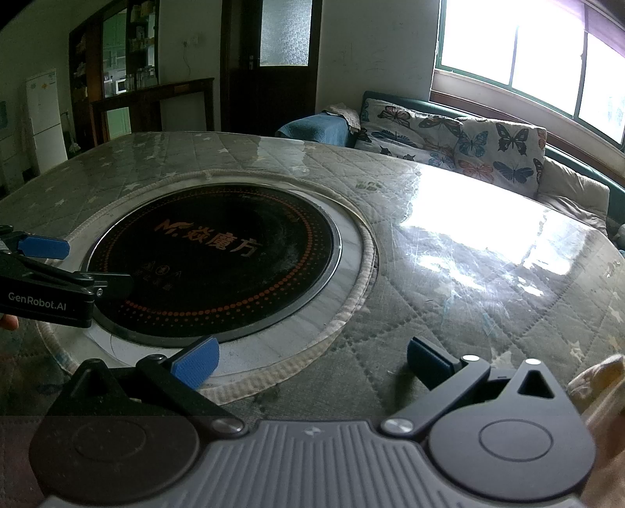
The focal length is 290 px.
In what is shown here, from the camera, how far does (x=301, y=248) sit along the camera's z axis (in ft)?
0.77

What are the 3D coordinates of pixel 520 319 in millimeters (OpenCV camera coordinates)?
(154, 37, 177)

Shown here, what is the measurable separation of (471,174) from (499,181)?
0.584 ft

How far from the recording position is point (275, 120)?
2.23 m

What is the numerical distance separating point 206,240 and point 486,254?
0.26 m

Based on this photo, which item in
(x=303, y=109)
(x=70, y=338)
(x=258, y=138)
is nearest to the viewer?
(x=70, y=338)

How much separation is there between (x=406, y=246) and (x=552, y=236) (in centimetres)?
24.9

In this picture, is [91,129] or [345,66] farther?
[91,129]

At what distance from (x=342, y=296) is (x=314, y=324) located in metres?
0.03

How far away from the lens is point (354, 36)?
1474 mm

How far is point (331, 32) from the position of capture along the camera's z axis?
150.5 cm

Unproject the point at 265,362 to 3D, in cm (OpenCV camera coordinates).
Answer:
(-2.7, 4.8, 14.6)

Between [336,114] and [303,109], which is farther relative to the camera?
[303,109]

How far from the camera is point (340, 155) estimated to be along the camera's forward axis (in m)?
0.44

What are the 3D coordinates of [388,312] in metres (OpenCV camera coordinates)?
(0.046, 0.027, 0.181)

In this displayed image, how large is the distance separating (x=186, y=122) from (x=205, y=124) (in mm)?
230

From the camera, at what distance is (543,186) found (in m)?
1.28

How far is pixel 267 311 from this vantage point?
0.577 feet

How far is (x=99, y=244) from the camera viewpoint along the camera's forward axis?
0.762 ft

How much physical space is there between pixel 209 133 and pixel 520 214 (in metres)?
0.61

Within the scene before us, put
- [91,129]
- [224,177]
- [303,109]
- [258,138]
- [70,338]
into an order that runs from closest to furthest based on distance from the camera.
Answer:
[70,338] < [224,177] < [258,138] < [303,109] < [91,129]

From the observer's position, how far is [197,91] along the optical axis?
2.00 metres

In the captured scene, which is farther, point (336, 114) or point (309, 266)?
point (336, 114)
